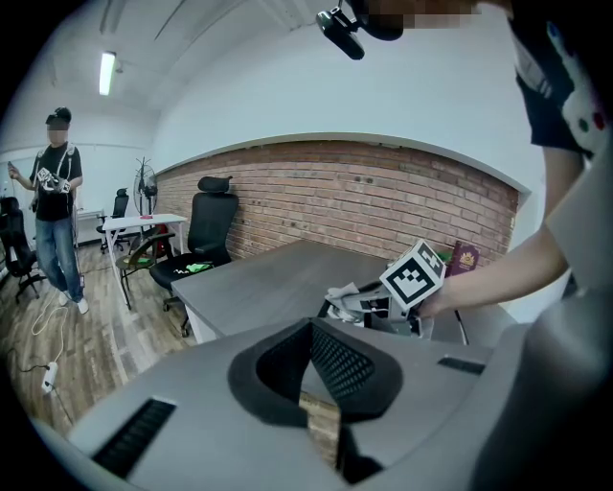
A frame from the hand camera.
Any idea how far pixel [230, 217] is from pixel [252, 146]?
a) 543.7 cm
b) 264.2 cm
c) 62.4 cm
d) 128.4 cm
c) 62.4 cm

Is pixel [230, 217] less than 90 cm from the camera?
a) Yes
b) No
b) No

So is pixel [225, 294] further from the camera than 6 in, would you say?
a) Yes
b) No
a) Yes

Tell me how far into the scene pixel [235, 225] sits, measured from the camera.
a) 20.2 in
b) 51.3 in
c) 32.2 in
b) 51.3 in

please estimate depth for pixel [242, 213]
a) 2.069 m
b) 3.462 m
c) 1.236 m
c) 1.236 m

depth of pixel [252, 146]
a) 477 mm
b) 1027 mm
b) 1027 mm

